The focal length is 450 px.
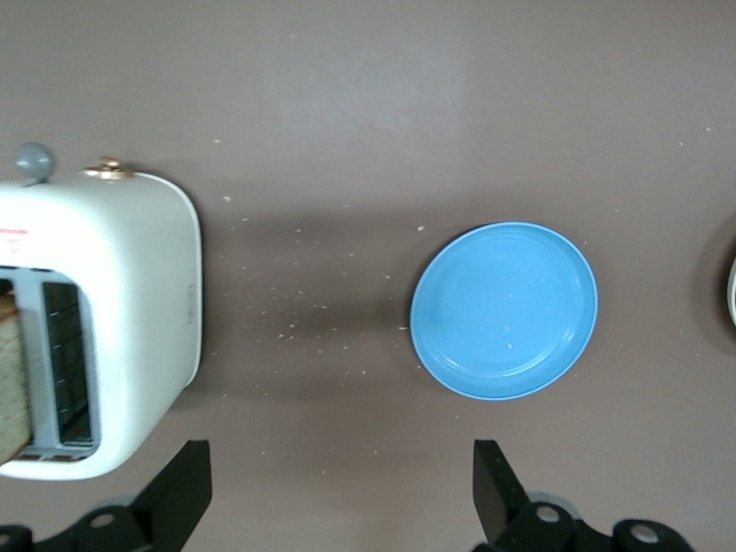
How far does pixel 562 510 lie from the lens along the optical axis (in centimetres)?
10.6

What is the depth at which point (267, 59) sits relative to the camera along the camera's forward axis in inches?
16.07

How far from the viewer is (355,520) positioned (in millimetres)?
560

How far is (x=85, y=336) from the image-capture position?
308mm

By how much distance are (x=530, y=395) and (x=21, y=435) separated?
484 millimetres

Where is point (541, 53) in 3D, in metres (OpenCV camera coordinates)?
(0.160, -0.215, 0.418)

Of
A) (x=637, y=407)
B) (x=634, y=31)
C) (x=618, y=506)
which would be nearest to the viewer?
(x=634, y=31)

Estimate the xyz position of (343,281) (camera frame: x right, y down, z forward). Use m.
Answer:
(-0.030, 0.000, 0.471)

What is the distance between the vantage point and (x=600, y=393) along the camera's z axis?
0.525 meters

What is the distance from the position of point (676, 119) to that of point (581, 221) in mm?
133

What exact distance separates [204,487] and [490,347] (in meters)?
0.396

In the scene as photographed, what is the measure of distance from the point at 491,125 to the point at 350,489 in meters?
0.447

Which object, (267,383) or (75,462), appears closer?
(75,462)

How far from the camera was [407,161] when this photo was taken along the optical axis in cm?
44.0

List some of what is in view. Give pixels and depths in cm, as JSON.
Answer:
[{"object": "toaster", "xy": [128, 299], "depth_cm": 30.9}, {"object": "blue plate", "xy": [505, 312], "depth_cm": 48.4}, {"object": "bread slice", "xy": [9, 368], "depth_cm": 29.9}]

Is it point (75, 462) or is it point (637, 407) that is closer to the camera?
point (75, 462)

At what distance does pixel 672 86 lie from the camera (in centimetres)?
43.2

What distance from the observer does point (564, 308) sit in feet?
1.581
